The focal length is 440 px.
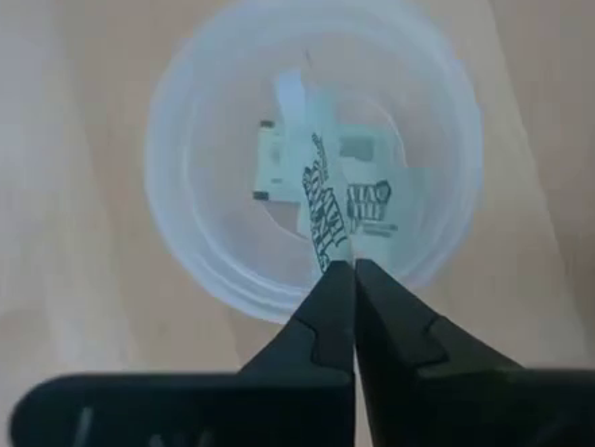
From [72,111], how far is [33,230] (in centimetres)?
6.2

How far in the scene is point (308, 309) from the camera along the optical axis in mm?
77

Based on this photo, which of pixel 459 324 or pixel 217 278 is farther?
pixel 459 324

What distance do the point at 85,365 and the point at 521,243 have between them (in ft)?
0.670

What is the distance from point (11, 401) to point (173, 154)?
171mm

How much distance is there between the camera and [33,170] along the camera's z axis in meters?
0.217

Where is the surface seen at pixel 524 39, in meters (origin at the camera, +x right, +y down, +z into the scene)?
(0.088, -0.071, 0.168)

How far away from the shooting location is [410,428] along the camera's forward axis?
6.2cm

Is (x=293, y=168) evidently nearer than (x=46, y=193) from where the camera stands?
Yes

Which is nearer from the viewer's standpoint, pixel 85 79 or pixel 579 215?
pixel 579 215

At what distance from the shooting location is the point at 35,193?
0.217m

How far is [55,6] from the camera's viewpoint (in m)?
0.212

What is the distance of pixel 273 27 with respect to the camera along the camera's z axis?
14.5 centimetres

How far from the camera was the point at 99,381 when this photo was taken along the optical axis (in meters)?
0.036

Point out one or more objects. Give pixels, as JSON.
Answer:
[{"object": "clear round cup", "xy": [227, 122]}]

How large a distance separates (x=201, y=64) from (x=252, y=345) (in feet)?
0.387

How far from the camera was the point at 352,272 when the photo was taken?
97mm

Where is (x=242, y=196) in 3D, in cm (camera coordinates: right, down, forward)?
(-2.4, -1.2, 19.0)
